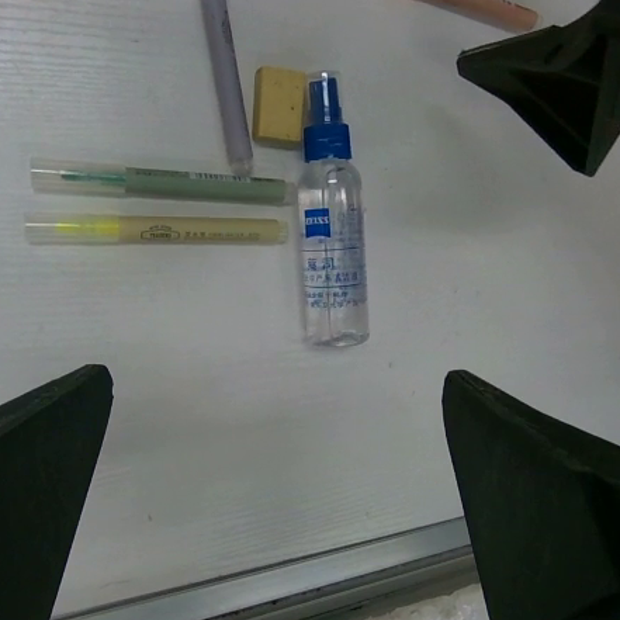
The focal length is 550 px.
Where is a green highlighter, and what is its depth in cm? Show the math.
Pixel: (51, 176)
Opposite edges: (32, 175), (292, 193)
Size in the image = sqrt((292 - 32)^2 + (193 - 175)^2) = 261 px
Actual size ≈ 11.9 cm
Distance from the camera = focal length * actual size / size in the image = 550 * 11.9 / 261 = 25.1 cm
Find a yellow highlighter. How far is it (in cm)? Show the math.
Pixel: (44, 229)
Opposite edges: (26, 229), (286, 229)
Size in the image = 286 - 26 = 260 px
Actual size ≈ 11.8 cm
Distance from the camera = focal length * actual size / size in the image = 550 * 11.8 / 260 = 25.0 cm
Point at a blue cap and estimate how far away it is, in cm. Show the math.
Pixel: (325, 137)
Opposite edges: (327, 73), (327, 158)
Size in the image = 158 - 73 = 85 px
Actual size ≈ 3.9 cm
Distance from the camera = focal length * actual size / size in the image = 550 * 3.9 / 85 = 25.2 cm
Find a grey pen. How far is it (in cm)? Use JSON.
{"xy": [222, 31], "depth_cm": 24.6}
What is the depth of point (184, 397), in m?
0.271
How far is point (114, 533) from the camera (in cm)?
26.6
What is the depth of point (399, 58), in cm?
29.0
